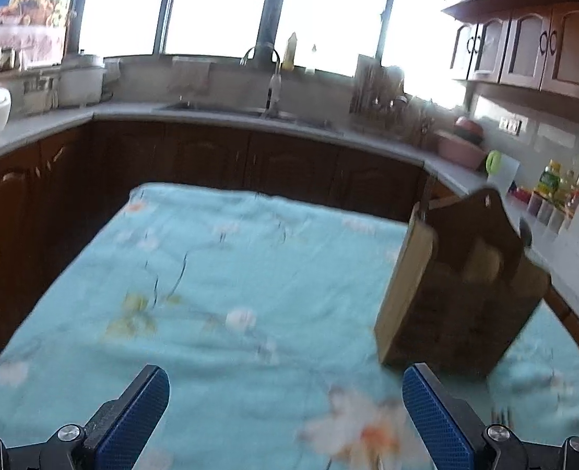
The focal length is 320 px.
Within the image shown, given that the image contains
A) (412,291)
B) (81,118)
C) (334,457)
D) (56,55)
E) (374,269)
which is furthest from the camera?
(56,55)

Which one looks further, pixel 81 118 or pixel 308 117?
pixel 308 117

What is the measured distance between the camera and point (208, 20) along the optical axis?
1.59m

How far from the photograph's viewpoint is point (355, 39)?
1649mm

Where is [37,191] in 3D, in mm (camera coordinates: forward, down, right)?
(884, -190, -888)

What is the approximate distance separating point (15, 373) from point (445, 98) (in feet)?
7.27

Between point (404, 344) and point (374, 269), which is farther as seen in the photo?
point (374, 269)

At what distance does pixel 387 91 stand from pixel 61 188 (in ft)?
5.14

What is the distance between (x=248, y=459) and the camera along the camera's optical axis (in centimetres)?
18.3

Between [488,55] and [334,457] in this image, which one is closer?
[334,457]

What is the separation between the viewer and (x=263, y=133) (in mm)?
1225

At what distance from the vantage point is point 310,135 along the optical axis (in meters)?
1.23

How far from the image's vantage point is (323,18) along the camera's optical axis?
1603mm

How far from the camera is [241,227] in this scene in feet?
1.61

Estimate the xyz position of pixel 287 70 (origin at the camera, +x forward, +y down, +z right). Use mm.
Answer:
(1620, -914, -8)

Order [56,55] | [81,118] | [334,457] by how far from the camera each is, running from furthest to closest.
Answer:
[56,55]
[81,118]
[334,457]

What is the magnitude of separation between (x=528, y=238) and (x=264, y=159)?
1.09 m

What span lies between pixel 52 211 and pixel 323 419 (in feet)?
4.07

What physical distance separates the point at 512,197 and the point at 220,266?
132.7cm

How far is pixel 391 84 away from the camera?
59.09 inches

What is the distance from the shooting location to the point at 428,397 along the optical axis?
0.08 metres

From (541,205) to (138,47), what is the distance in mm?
2230

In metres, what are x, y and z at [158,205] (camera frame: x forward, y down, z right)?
(0.508, -0.054, -0.216)
